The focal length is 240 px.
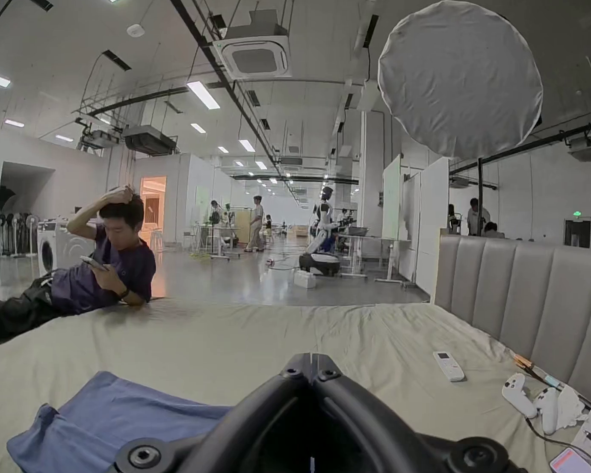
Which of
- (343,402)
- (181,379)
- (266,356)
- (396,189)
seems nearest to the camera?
(343,402)

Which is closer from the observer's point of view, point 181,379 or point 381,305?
point 181,379

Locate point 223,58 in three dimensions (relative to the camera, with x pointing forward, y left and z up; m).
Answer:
(2.838, 1.071, 2.582)

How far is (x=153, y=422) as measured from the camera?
305 mm

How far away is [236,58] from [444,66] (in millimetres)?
3120

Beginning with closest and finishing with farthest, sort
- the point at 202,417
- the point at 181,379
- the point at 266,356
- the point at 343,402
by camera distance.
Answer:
the point at 343,402 < the point at 202,417 < the point at 181,379 < the point at 266,356

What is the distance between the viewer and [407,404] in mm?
387

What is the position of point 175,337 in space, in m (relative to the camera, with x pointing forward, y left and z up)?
(0.657, 0.377, -0.306)

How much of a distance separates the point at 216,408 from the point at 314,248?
3911 millimetres

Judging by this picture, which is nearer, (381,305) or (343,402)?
(343,402)

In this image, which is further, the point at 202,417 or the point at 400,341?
the point at 400,341

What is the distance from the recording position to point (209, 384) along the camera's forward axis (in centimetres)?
45.5

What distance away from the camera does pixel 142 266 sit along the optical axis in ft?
3.00

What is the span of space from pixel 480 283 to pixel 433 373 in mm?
453

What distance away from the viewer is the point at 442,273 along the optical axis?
0.99 m

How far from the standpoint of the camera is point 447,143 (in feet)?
3.48

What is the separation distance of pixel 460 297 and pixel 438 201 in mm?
2221

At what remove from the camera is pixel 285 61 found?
117.14 inches

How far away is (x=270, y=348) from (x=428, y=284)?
9.443 ft

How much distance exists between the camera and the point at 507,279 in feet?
1.94

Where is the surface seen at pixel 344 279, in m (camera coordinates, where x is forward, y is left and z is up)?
(3.883, -0.809, -0.711)

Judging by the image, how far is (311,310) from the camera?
0.99 meters

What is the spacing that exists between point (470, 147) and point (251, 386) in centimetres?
138.0
